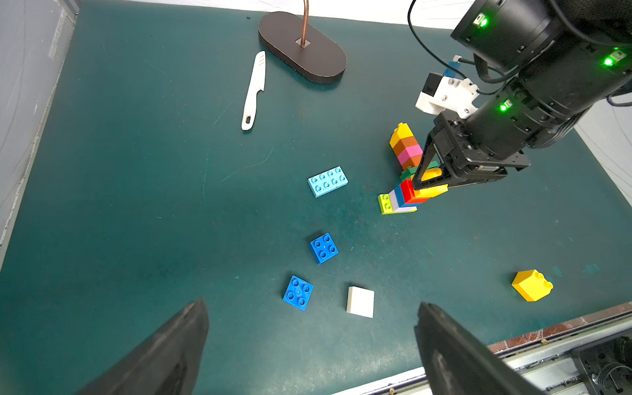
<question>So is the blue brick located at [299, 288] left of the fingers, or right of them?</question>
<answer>Left</answer>
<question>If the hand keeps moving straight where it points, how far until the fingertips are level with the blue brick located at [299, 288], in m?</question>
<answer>About 0.152m</answer>
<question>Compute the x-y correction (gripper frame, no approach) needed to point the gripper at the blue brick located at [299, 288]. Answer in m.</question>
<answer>Left by 0.017m; down by 0.160m</answer>
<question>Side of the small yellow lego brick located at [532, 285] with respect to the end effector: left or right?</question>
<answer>Right</answer>
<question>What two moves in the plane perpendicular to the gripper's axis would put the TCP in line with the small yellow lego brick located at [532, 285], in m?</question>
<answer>Right by 0.344m; down by 0.191m</answer>
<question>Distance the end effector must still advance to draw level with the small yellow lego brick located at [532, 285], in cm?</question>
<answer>About 18.3cm</answer>
